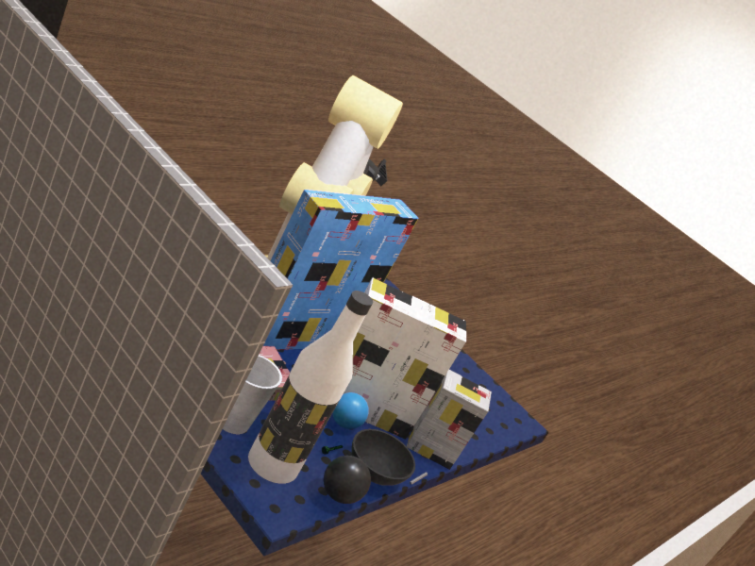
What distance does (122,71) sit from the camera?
394.7 centimetres

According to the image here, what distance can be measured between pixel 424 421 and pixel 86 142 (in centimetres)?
71.4

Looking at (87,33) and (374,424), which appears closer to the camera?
(374,424)

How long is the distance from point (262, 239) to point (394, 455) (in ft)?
6.378

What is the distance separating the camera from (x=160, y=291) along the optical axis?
92.8 cm

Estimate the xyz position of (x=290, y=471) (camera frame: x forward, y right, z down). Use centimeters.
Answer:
(129.1, -12.0, 26.0)

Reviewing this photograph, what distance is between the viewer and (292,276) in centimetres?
146.4

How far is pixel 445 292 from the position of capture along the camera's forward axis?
11.754ft

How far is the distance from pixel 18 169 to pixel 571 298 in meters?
3.263

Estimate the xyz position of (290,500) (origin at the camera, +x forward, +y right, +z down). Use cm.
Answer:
(128.0, -11.9, 29.7)

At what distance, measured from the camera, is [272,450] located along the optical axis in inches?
50.11

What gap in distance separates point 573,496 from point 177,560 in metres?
1.327

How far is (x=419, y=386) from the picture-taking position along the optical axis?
4.807 feet

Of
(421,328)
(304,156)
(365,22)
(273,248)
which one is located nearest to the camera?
(421,328)

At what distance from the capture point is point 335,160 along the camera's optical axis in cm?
159.7

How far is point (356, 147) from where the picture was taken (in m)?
1.602

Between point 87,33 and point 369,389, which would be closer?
point 369,389
